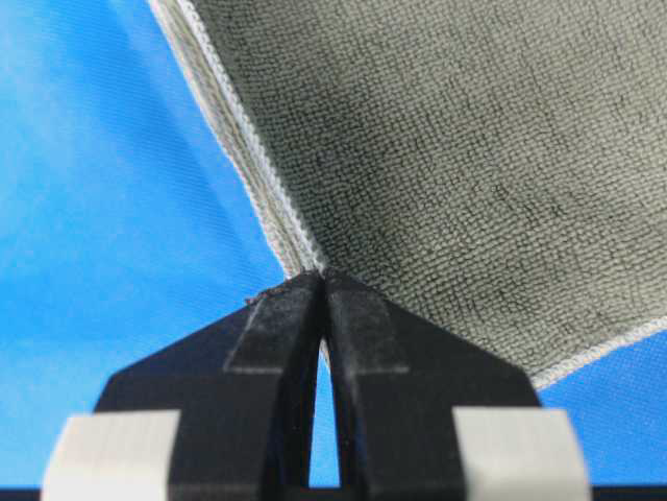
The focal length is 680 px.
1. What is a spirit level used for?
It is used to check whether a surface is perfectly horizontal or vertical.
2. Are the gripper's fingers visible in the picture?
Yes, the dark gripper fingers can be seen at the bottom of the picture.
3. I need to know: is the towel seen at (469, 157) over 43 cm from the camera?
no
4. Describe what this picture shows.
A black gripper with pale blocks on its fingers is at the edge of a greyish-green towel that lies on a blue surface.
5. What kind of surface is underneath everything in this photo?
It is a plain, bright blue surface.
